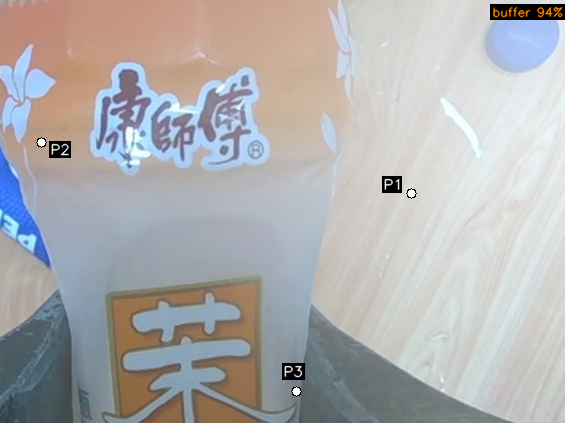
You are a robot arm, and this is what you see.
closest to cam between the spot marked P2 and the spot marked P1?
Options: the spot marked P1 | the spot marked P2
the spot marked P2
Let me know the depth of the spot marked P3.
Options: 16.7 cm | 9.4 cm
9.4 cm
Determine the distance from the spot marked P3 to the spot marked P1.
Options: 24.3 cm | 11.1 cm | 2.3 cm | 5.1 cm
24.3 cm
